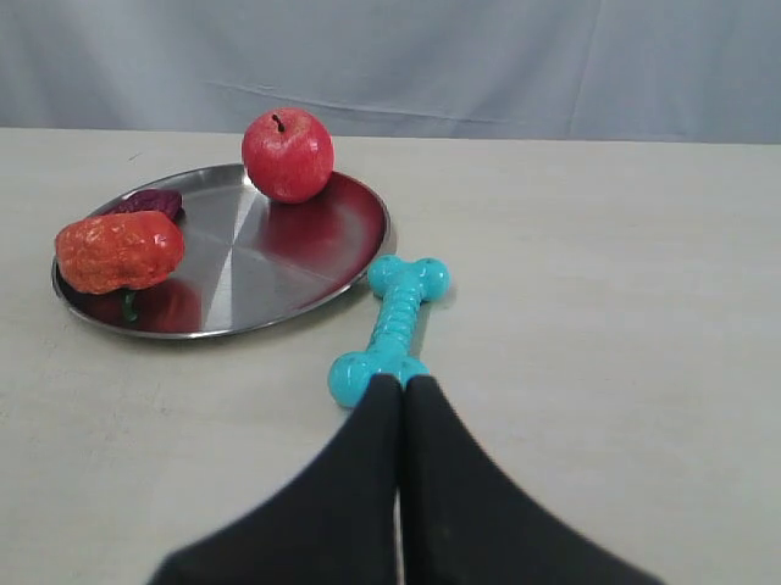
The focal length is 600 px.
In this image, the depth of the red apple at (x=286, y=145) is roughly 51 cm.
The red apple at (x=286, y=145) has a width of 8 cm.
Seen from the camera, the round silver plate at (x=264, y=261) lies at a depth of 49 cm.
